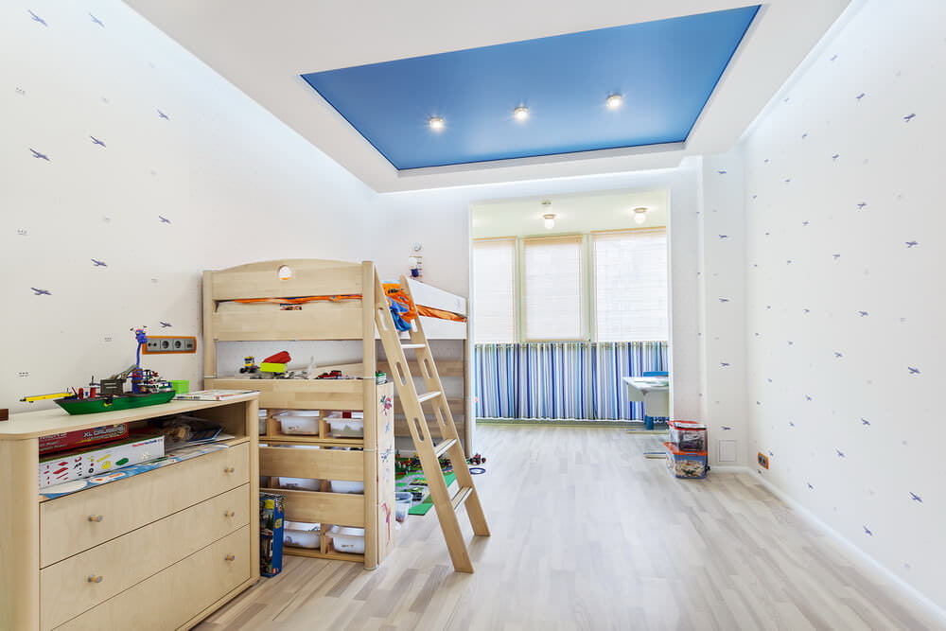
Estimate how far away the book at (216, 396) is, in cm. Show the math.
Opposite edges: (175, 395), (257, 395)
Real span ≈ 35.7 cm
Span in the image = 257 − 175 = 82 px
Focal length ≈ 460 px
Distance from the camera = focal length × real span ÷ span in the image = 460 × 35.7 ÷ 82 = 200.3 cm
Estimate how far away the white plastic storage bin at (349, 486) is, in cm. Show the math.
Opposite edges: (329, 486), (364, 488)
Real span ≈ 17.2 cm
Span in the image = √((364 − 329)² + (488 − 486)²) = 35 px
Distance from the camera = focal length × real span ÷ span in the image = 460 × 17.2 ÷ 35 = 226.1 cm
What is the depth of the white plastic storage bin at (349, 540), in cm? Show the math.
Opposite edges: (329, 536), (364, 536)
Real span ≈ 17.1 cm
Span in the image = 364 − 329 = 35 px
Distance from the camera = focal length × real span ÷ span in the image = 460 × 17.1 ÷ 35 = 224.7 cm
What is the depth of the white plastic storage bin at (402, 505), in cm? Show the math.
Opposite edges: (404, 491), (402, 522)
Real span ≈ 19.7 cm
Span in the image = √((404 − 402)² + (522 − 491)²) = 31 px
Distance from the camera = focal length × real span ÷ span in the image = 460 × 19.7 ÷ 31 = 292.3 cm
